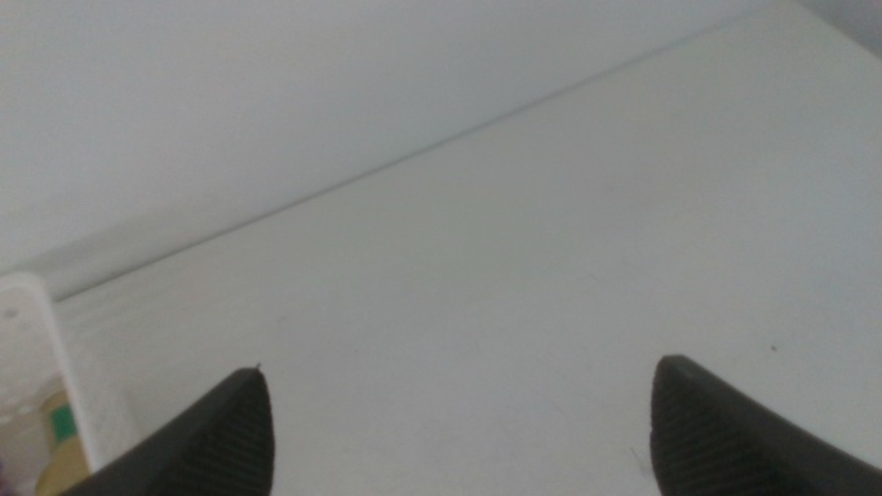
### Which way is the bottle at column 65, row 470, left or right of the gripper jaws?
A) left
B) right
A

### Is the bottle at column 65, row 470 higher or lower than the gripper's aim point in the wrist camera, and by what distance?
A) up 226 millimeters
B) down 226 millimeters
B

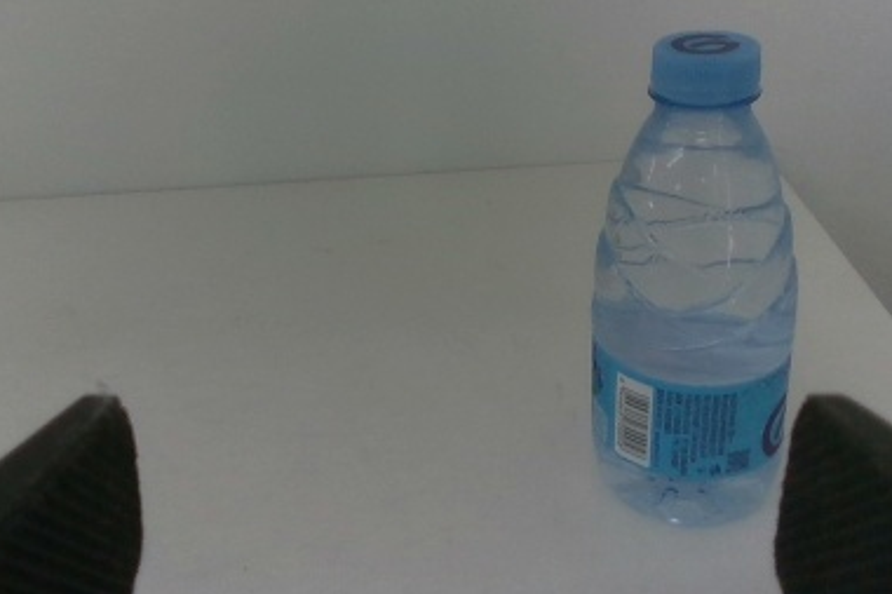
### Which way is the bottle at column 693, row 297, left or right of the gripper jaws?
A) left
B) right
B

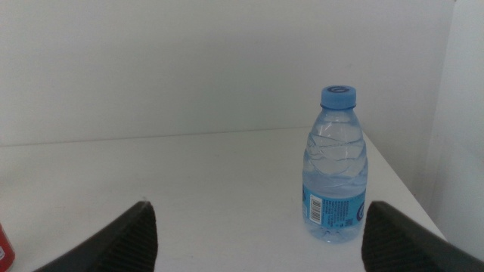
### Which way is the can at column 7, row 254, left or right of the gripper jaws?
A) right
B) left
B

